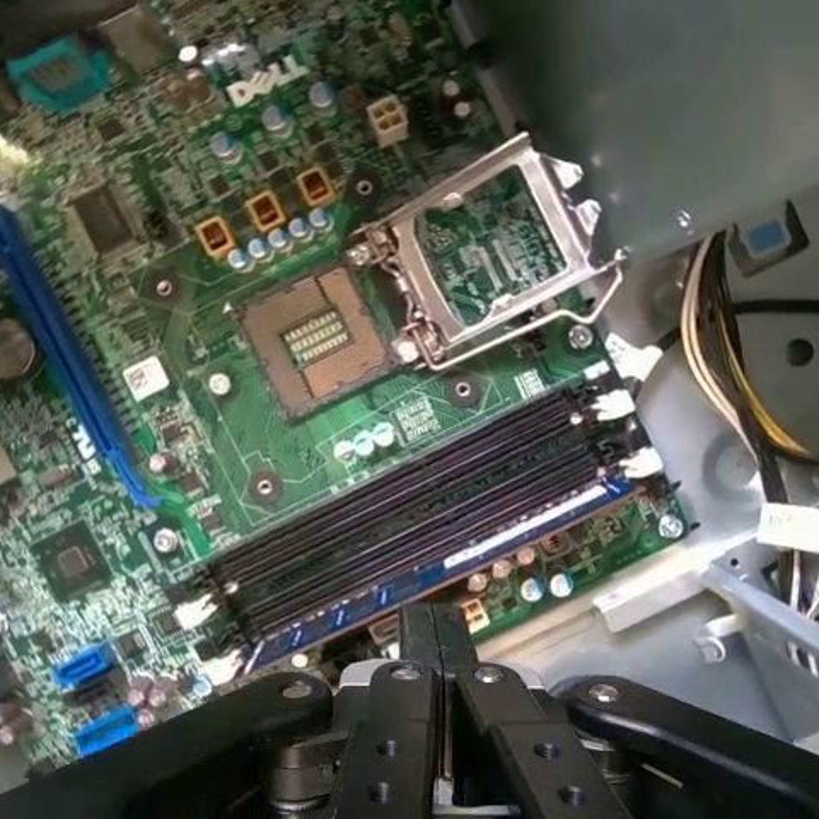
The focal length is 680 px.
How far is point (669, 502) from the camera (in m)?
0.230
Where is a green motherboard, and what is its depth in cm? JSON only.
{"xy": [191, 200], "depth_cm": 22.4}
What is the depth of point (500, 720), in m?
0.097
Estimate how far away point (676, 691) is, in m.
0.248
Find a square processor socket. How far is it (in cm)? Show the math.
Pixel: (309, 328)
Endpoints: (289, 286), (342, 392)
Size in pixels = sqrt((342 - 289)^2 + (392 - 286)^2) = 119 px
True size ≈ 3.9 cm
Distance = focal length * true size / size in pixels = 680 * 3.9 / 119 = 22.3 cm
